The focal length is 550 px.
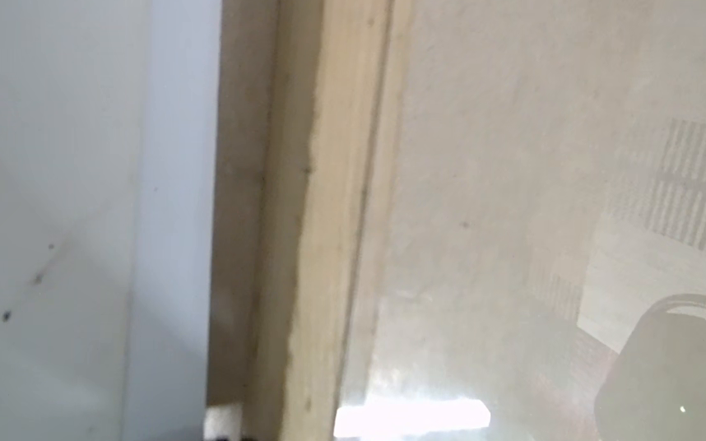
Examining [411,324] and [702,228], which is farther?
[702,228]

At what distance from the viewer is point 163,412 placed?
0.097 meters

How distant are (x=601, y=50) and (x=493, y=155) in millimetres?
29

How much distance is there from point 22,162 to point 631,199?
0.398 feet

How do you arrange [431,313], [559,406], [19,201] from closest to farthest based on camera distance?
[19,201], [431,313], [559,406]

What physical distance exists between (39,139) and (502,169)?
0.283ft

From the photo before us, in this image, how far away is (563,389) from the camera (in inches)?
5.57

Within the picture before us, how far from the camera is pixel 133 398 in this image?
0.094 m

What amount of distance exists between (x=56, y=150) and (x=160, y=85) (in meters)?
0.019

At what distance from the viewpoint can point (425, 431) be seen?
0.423 feet

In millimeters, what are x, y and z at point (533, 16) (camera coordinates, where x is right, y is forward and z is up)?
(33, 110, 36)

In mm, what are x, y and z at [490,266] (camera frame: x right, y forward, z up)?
(26, 123, -8)

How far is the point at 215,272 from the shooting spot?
0.095 meters

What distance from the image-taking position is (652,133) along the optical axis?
0.130m

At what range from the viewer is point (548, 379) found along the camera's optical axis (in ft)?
0.455

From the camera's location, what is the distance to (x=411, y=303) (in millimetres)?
118

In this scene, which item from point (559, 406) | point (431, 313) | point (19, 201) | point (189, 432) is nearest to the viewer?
point (19, 201)

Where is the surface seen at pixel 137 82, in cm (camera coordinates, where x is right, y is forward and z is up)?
(-3.3, 7.8, 2.0)

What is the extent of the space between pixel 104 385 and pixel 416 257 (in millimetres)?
62

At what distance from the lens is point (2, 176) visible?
0.244 feet

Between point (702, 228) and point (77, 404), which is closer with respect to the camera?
point (77, 404)

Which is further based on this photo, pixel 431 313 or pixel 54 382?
pixel 431 313

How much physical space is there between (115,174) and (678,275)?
126 millimetres
